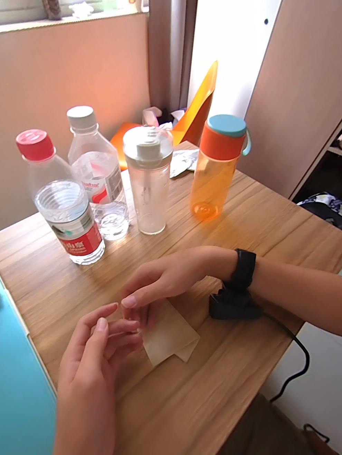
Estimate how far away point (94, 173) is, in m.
0.31
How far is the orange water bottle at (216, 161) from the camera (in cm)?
37.5
